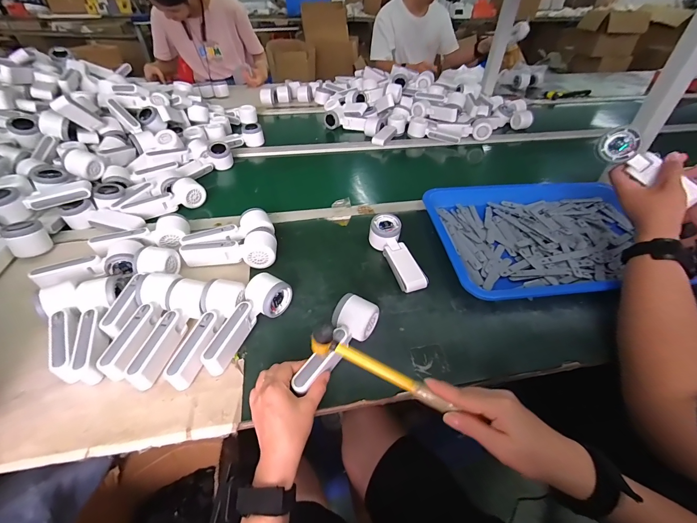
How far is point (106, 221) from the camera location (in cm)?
65.7

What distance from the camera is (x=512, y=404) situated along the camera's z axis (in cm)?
31.3

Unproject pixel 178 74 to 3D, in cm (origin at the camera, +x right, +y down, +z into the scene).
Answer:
(-84.0, -92.4, 159.0)

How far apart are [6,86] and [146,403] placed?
3.057 ft

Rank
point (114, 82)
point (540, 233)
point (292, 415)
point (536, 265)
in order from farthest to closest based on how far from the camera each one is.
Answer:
point (114, 82) → point (540, 233) → point (536, 265) → point (292, 415)

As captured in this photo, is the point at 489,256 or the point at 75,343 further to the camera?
the point at 489,256

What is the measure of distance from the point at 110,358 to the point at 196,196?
1.342ft

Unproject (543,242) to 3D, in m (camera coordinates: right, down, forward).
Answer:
(0.392, -0.038, 0.644)

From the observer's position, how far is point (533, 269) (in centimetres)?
58.8

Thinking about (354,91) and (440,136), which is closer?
(440,136)

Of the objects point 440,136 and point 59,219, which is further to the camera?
point 440,136

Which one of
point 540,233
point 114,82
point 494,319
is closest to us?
point 494,319

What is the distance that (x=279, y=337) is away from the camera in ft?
1.614

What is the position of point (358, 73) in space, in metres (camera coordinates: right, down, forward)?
(0.041, -0.802, 1.371)

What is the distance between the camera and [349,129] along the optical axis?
3.565 feet

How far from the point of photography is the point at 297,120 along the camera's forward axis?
1340 millimetres

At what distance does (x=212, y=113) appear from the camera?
1.026m

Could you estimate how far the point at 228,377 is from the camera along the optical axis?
17.41 inches

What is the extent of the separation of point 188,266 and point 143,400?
0.810 feet

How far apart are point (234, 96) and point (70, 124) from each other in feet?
2.435

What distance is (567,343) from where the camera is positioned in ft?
1.645

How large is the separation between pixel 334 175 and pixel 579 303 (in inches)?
33.70

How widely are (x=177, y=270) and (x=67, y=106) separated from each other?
0.526 meters
